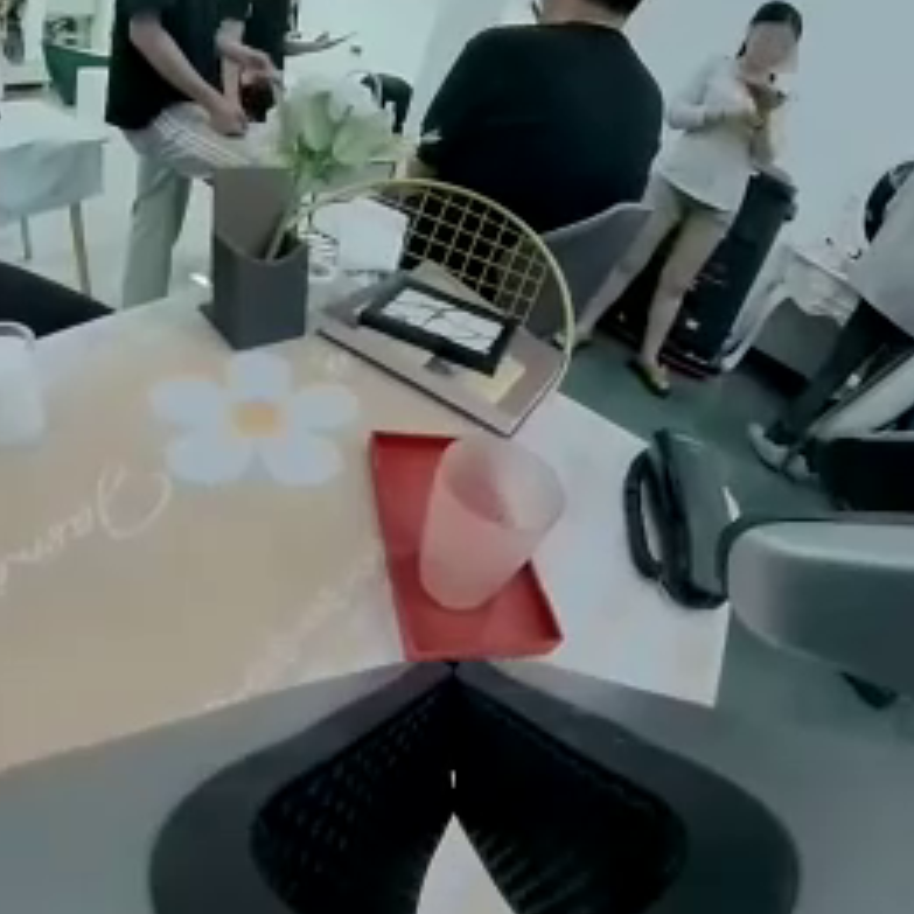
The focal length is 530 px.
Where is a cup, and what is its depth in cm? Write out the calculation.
Position in the image: (499, 499)
Edges: (449, 608), (517, 451)
Span in pixels = √((517 − 449)² + (608 − 451)²) = 171 px
Actual span ≈ 10.8 cm
Distance from the camera = focal length × actual span ÷ span in pixels = 530 × 10.8 ÷ 171 = 33.5 cm
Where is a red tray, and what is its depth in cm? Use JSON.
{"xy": [516, 625], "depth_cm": 32.6}
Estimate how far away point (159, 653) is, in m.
0.25
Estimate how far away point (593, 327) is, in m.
2.53
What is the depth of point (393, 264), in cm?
89.8
